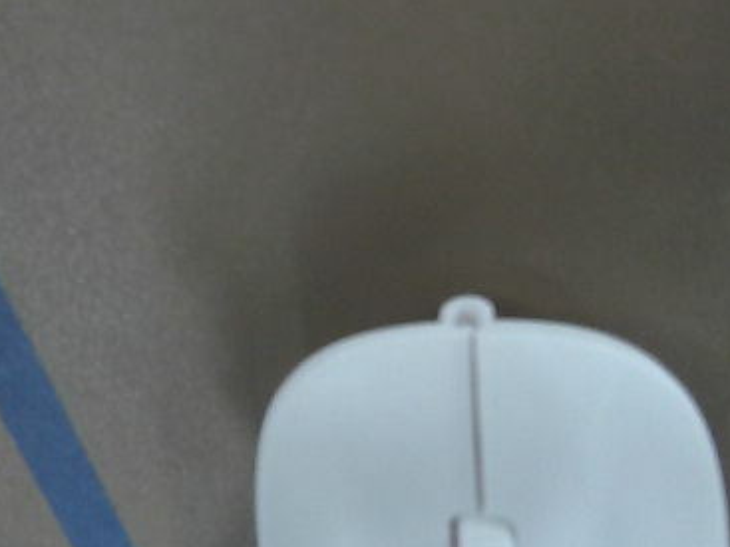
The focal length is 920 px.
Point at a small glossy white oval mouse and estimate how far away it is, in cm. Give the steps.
Position in the image: (490, 508)
Edges: (257, 512), (727, 512)
Span in pixels = 727 - 257 = 470 px
True span ~ 6.1 cm
Depth = focal length * true span / span in pixels = 920 * 6.1 / 470 = 11.9 cm
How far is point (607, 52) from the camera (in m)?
0.104
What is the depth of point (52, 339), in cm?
13.4
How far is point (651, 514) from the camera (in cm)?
11.7
